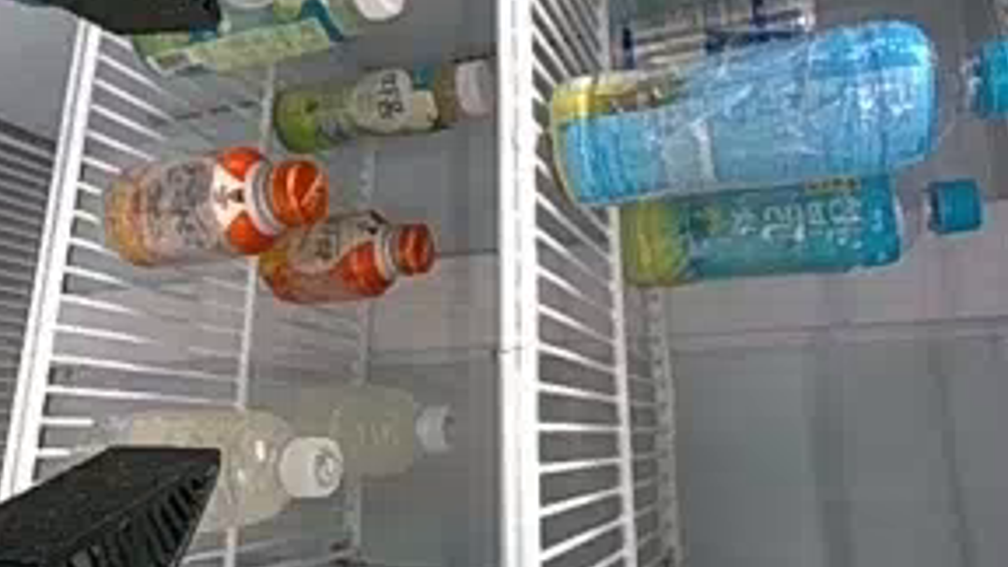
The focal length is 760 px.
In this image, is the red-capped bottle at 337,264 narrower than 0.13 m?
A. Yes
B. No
A
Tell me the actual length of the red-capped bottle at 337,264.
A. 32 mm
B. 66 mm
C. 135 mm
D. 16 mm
C
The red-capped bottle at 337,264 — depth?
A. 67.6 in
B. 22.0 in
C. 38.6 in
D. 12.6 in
B
